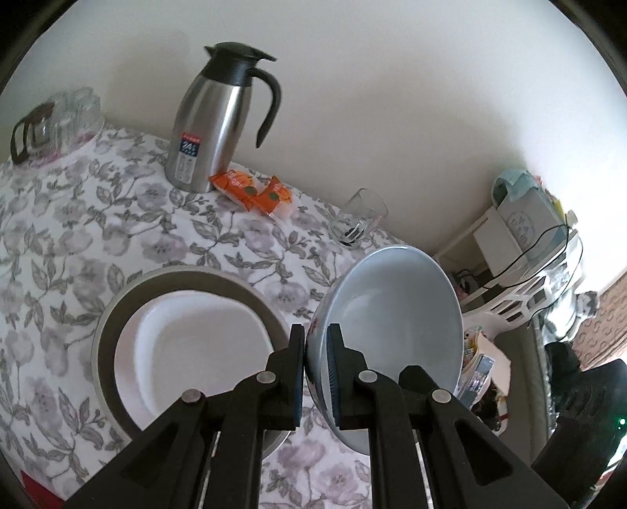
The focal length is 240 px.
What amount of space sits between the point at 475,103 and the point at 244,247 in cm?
62.3

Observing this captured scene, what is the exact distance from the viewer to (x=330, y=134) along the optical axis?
18.85 inches

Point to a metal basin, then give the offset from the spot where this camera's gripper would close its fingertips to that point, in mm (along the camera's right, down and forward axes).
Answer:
[220, 276], offset (-110, -26, 142)

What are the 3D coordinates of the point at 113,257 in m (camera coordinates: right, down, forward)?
(-0.285, -0.017, 0.256)

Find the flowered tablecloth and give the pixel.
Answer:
(118, 235)

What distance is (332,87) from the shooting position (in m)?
0.390

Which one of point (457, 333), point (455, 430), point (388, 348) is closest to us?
point (455, 430)

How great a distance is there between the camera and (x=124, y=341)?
6.85 inches

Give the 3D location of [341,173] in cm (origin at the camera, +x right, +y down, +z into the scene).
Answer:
(7.1, -23.6, 55.7)

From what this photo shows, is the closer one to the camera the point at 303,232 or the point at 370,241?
the point at 303,232

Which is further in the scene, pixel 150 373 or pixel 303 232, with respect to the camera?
pixel 303 232

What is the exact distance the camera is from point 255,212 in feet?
1.440

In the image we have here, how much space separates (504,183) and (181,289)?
0.787 m

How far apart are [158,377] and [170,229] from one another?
234mm

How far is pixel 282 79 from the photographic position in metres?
0.372

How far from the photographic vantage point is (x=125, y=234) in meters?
0.282

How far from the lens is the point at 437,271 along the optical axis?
0.458ft

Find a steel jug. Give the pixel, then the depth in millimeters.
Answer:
(214,129), 308 millimeters

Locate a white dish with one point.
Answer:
(188,337)

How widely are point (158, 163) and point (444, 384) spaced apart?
0.555m

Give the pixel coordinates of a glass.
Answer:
(358, 219)

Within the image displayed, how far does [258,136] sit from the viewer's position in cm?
34.3
